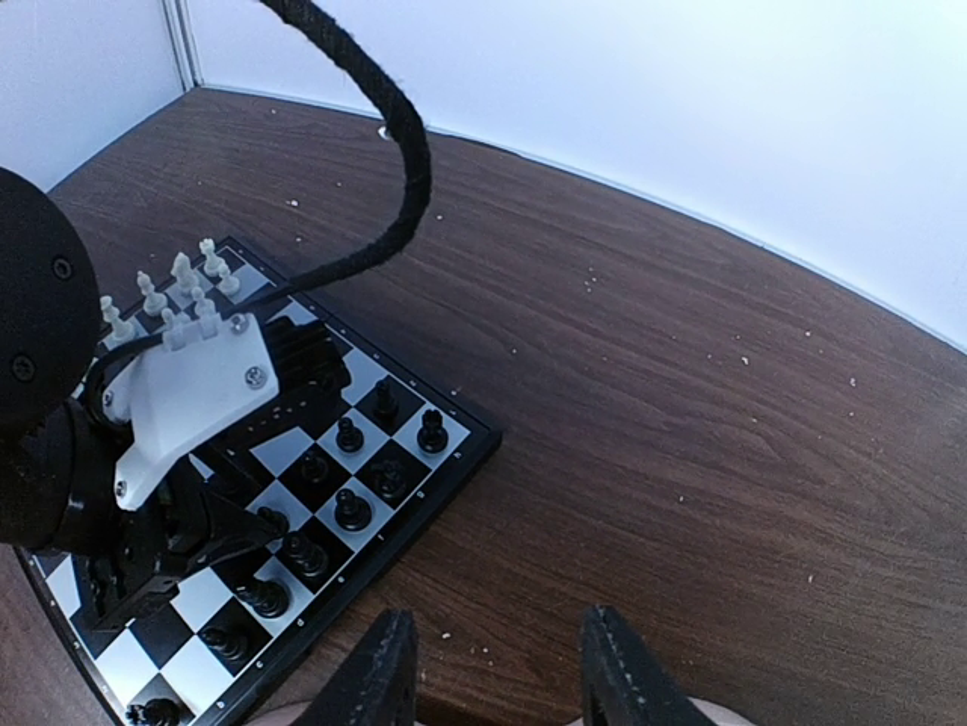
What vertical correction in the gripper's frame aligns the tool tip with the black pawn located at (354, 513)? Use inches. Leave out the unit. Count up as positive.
-3.5

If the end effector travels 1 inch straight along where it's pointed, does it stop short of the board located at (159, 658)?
Yep.

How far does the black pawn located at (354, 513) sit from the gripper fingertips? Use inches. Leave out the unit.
7.1

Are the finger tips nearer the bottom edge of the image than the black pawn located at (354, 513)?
Yep.

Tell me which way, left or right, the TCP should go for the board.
left

